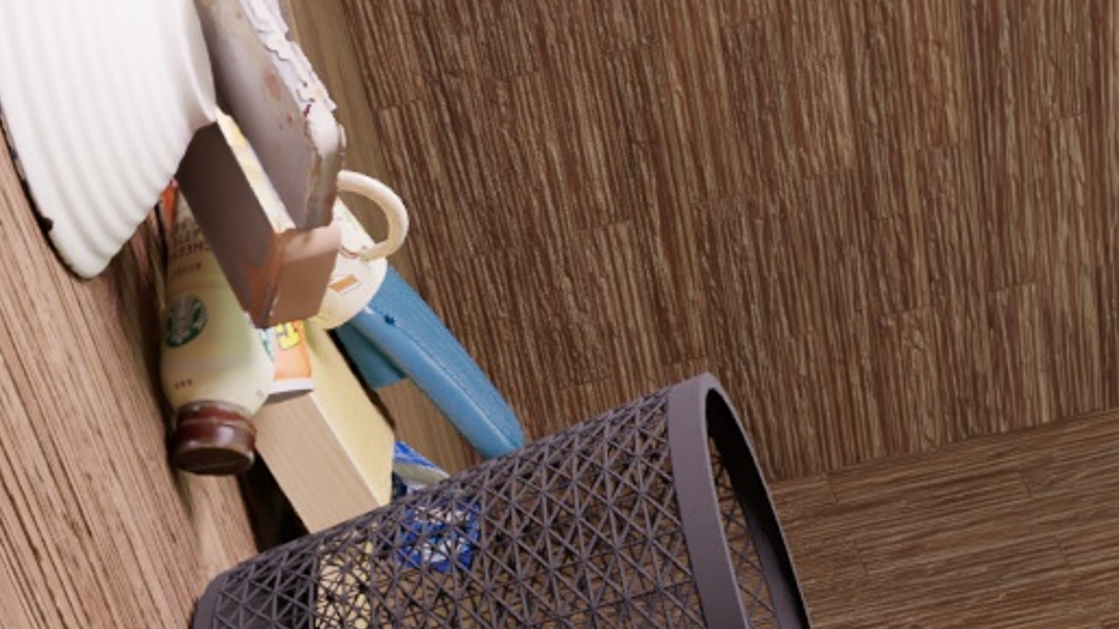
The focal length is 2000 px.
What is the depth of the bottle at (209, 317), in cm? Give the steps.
Opposite edges: (184, 192), (184, 474)
True size across the view ≈ 13.8 cm
Size in pixels = 474 − 192 = 282 px
Distance from the camera = focal length × true size ÷ size in pixels = 2000 × 13.8 ÷ 282 = 97.9 cm
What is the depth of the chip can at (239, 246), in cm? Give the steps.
Opposite edges: (231, 114), (214, 416)
True size across the view ≈ 16.3 cm
Size in pixels = √((231 − 214)² + (416 − 114)²) = 302 px
Distance from the camera = focal length × true size ÷ size in pixels = 2000 × 16.3 ÷ 302 = 107.9 cm
